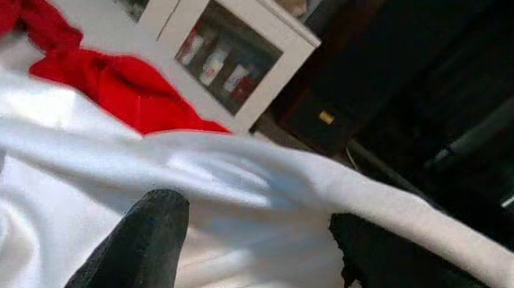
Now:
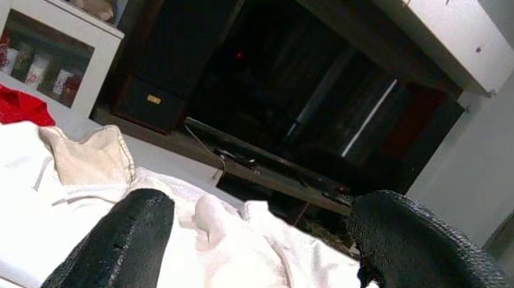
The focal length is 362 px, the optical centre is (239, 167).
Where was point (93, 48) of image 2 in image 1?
[281, 52]
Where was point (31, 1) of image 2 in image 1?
out of view
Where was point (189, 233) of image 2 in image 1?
out of view
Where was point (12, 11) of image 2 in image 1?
[212, 0]
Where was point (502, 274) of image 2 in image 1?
on the gripper
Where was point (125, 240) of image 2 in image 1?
on the gripper
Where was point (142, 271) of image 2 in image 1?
on the gripper
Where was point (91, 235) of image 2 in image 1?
on the gripper
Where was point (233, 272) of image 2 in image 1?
out of view
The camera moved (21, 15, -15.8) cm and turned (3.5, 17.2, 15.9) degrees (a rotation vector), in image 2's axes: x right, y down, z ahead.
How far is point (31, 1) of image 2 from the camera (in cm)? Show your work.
In image 1: out of view, so can't triangulate
Estimated depth ≈ 107.1 cm
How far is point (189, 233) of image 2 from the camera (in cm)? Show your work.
In image 1: out of view, so can't triangulate
Estimated depth ≈ 44.8 cm
